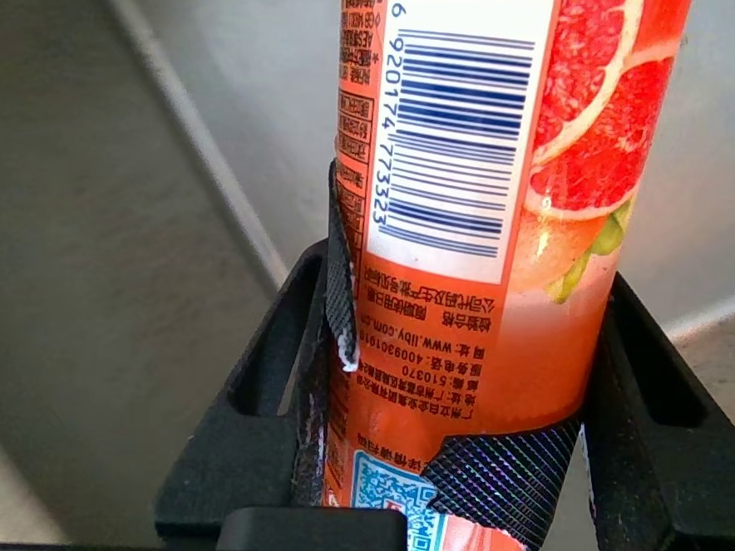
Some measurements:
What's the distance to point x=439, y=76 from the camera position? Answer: The z-distance from the camera to point x=439, y=76 is 6.5 centimetres.
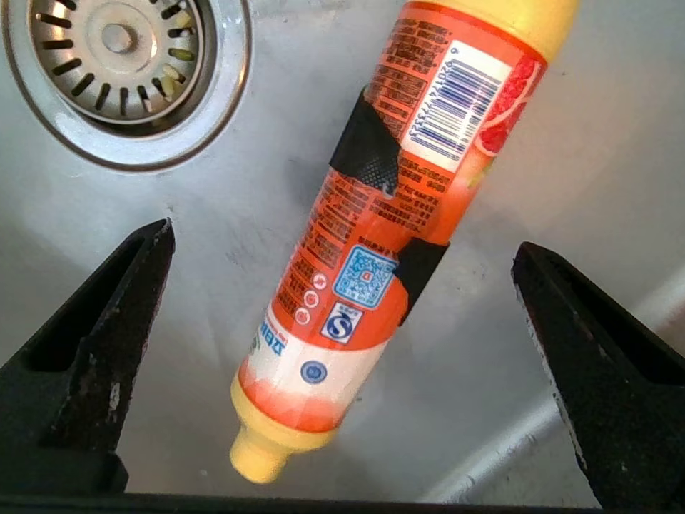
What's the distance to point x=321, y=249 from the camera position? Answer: The z-distance from the camera to point x=321, y=249 is 17.1 centimetres.
